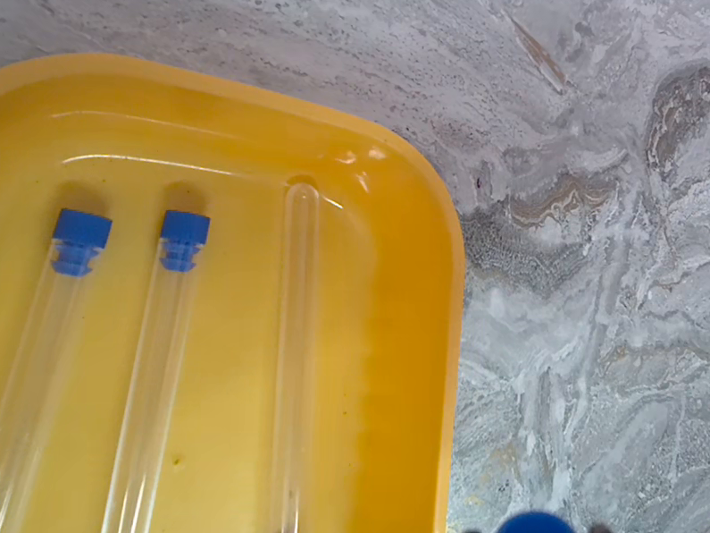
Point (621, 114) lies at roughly 35.8 centimeters from the camera.
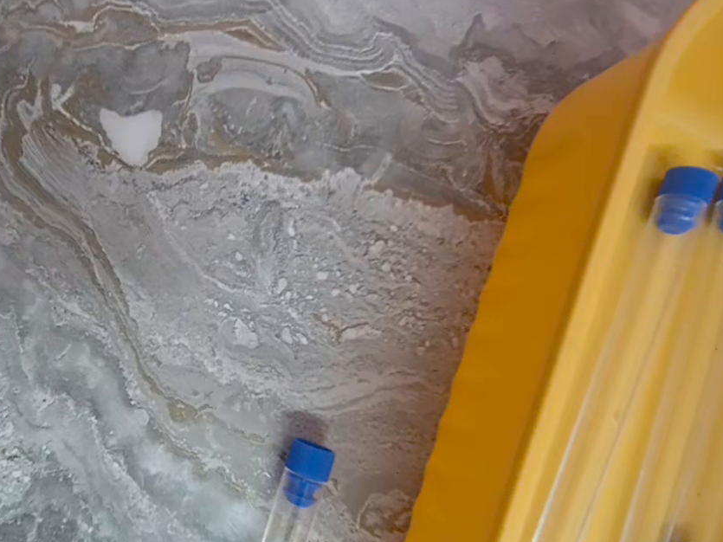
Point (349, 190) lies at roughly 21.9 centimeters from the camera.
